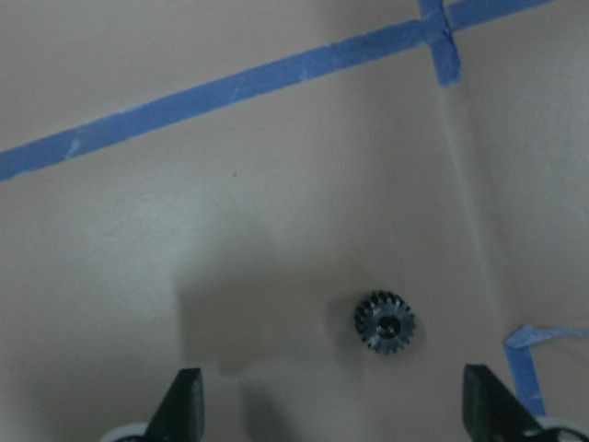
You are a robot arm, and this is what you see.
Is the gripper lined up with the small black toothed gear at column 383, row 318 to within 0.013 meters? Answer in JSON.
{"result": false}
